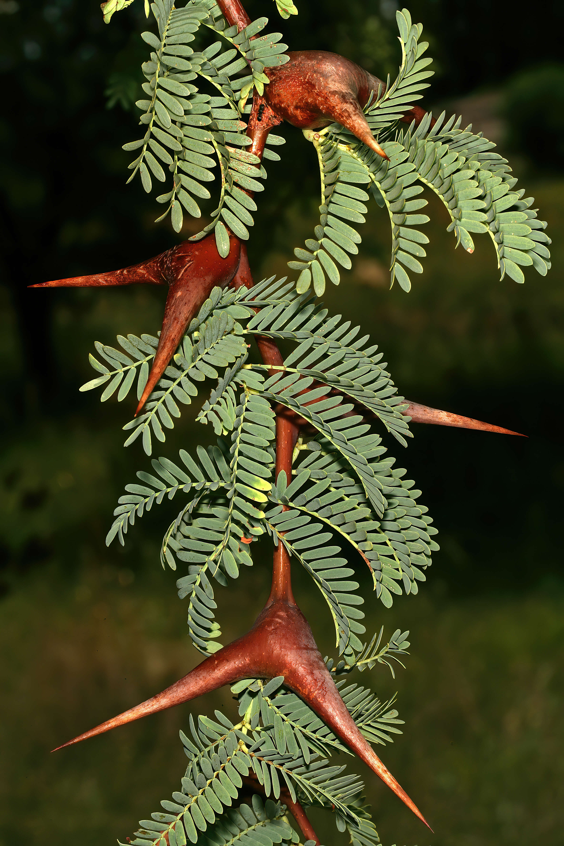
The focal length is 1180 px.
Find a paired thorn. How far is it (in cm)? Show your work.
Pixel: (269, 662)
Edge pixels: (53, 750), (416, 806)
Size in the image = √((416 − 53)² + (806 − 750)²) = 367 px
Actual size ≈ 7.3 cm
Distance from the camera = focal length × actual size ÷ size in the image = 1180 × 7.3 ÷ 367 = 23.5 cm
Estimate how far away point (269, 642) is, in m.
0.235
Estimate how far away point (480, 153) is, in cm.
24.2
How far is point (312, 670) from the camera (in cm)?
23.0
